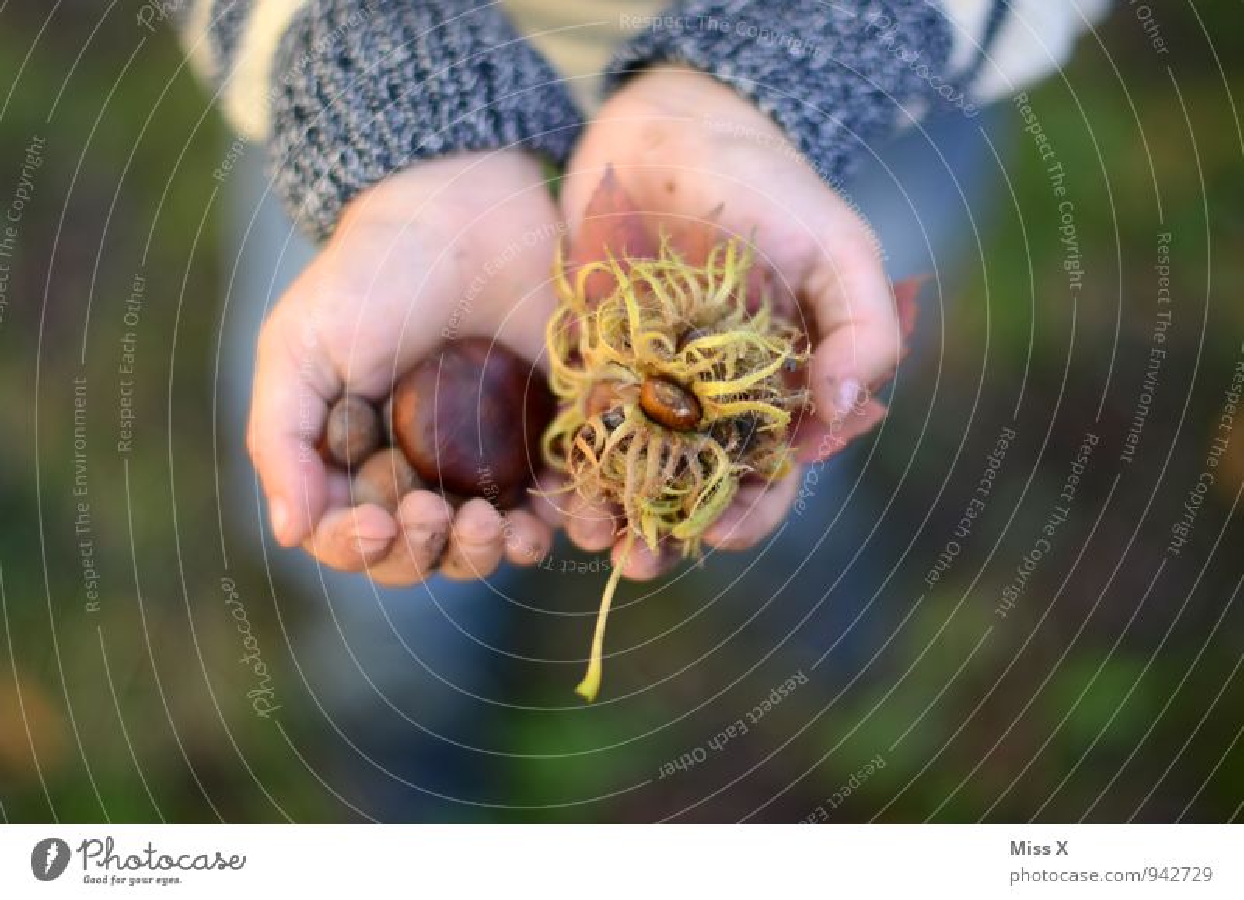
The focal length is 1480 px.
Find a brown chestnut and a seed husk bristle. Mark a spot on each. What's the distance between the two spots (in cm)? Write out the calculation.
Brown chestnut: at (473, 420), depth ~ 26.9 cm
Seed husk bristle: at (667, 395), depth ~ 25.4 cm
Gap across the image ~ 3.5 cm
Depth gap = 26.9 - 25.4 = 1.5 cm
Straight-line distance = sqrt(gap across the image**2 + depth gap**2) = sqrt(3.5**2 + 1.5**2) = 3.8 cm
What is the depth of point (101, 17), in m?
0.284
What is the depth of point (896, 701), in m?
0.291
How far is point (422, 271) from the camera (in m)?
0.280
